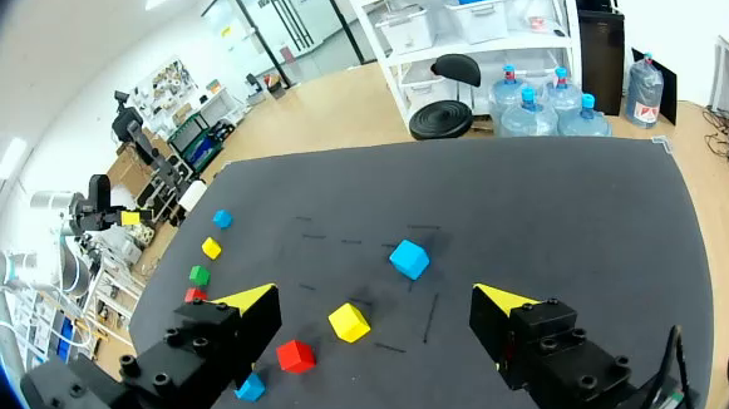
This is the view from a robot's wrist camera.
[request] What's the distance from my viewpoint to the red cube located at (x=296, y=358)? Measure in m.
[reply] The red cube located at (x=296, y=358) has a depth from the camera of 0.244m.
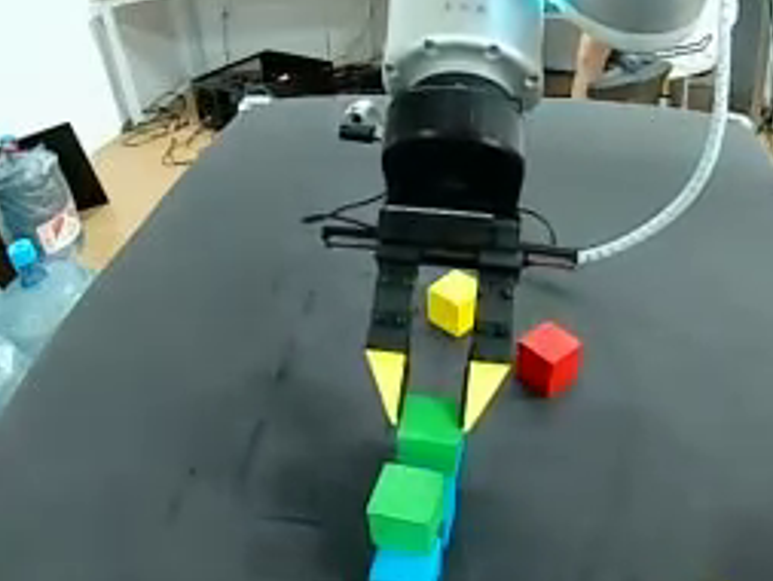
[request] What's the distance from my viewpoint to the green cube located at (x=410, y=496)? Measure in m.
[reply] The green cube located at (x=410, y=496) has a depth from the camera of 0.292m.
